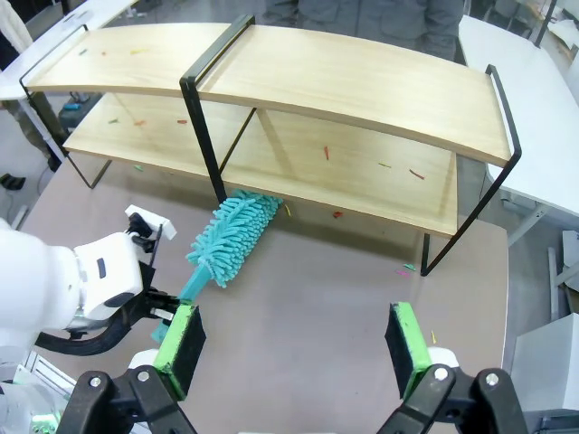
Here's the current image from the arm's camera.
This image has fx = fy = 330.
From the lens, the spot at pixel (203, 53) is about 42.6 centimetres away.
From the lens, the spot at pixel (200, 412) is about 48.8 centimetres away.
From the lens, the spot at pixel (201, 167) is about 54.5 centimetres away.
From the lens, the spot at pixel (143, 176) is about 74.3 centimetres away.
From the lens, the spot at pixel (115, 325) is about 30.7 centimetres away.
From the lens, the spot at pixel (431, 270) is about 61.2 centimetres away.
